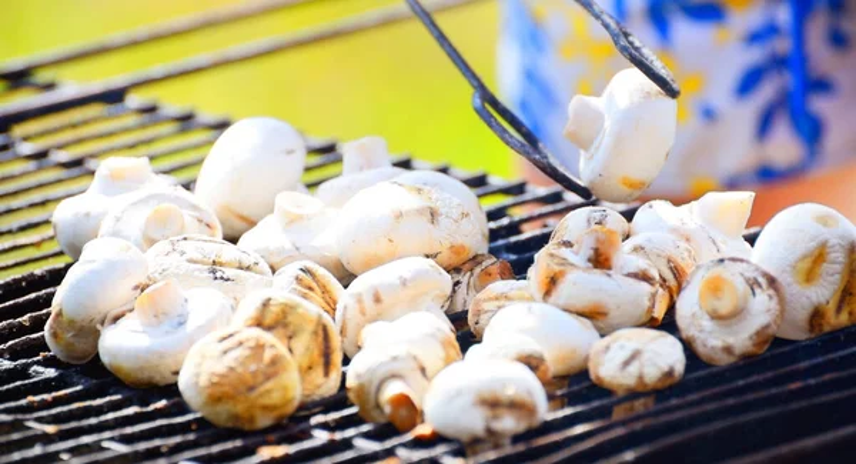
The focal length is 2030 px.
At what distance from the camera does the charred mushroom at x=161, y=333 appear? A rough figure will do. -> 69 cm
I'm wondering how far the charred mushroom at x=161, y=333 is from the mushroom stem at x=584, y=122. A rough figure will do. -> 19 cm
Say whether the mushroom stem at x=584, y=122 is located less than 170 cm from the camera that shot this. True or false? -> true
